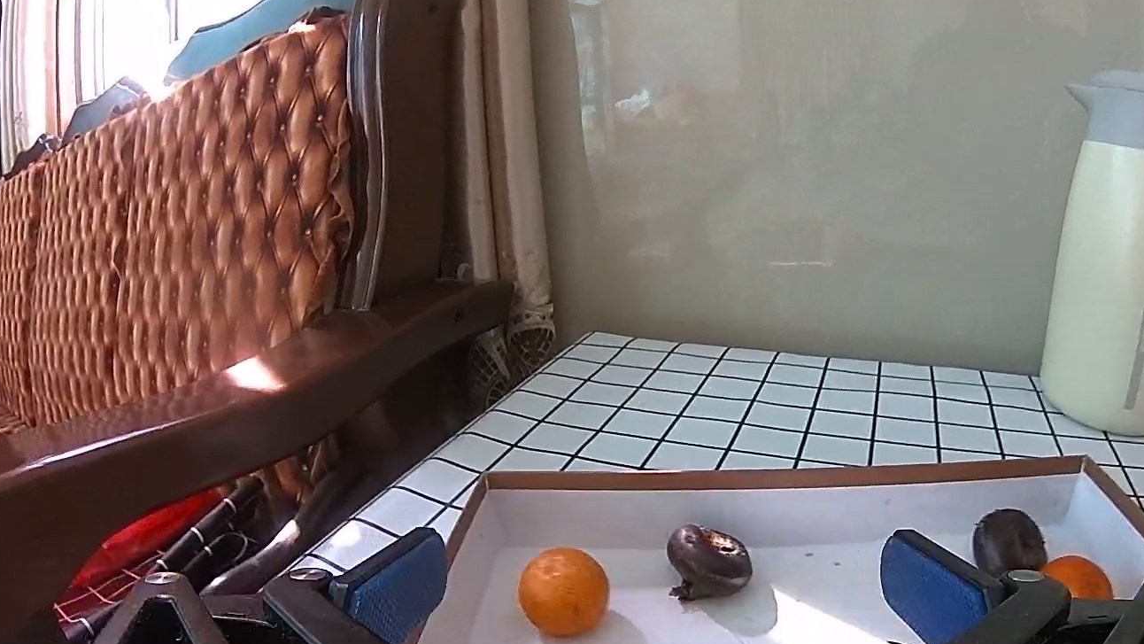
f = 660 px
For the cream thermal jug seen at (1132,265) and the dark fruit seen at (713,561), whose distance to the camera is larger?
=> the cream thermal jug
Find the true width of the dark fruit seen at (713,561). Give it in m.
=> 0.036 m
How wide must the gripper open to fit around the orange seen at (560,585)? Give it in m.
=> 0.039 m
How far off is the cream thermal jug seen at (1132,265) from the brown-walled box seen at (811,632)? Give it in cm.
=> 34.4 cm
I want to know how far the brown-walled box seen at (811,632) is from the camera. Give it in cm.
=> 27.2 cm
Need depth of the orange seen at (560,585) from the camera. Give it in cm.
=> 26.7 cm
